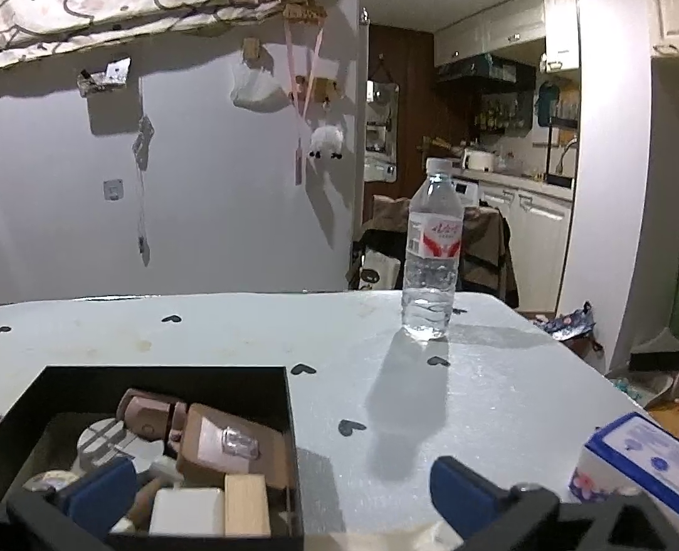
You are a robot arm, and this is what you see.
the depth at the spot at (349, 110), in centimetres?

121cm.

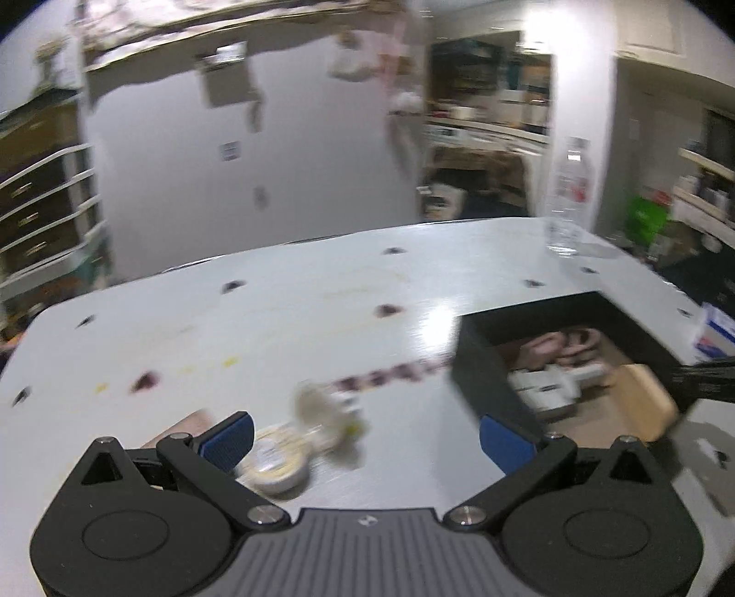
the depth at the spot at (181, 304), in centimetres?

42cm.

